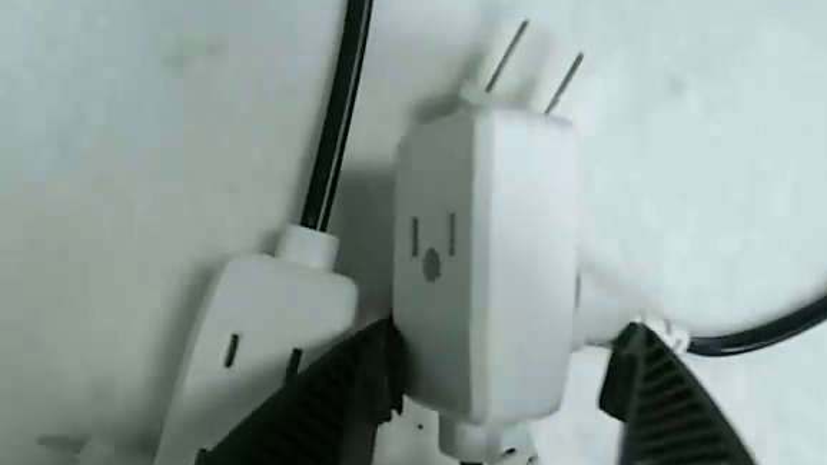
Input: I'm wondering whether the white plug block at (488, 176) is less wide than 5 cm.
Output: yes
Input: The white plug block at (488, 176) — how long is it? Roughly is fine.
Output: roughly 6 cm
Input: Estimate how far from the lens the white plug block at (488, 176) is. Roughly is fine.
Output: roughly 12 cm
